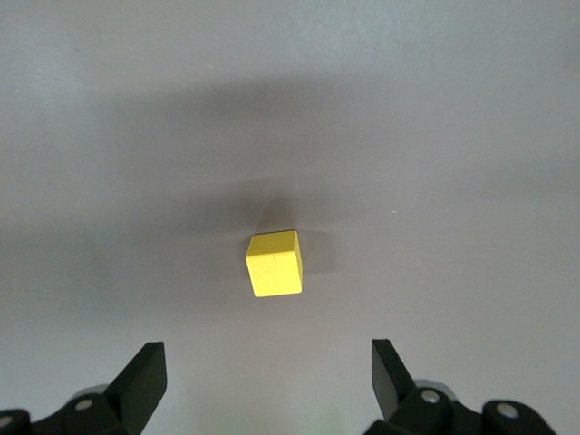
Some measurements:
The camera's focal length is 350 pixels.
Distance from the claw tips to the yellow block at 273,257 is estimated at 17.7 cm.
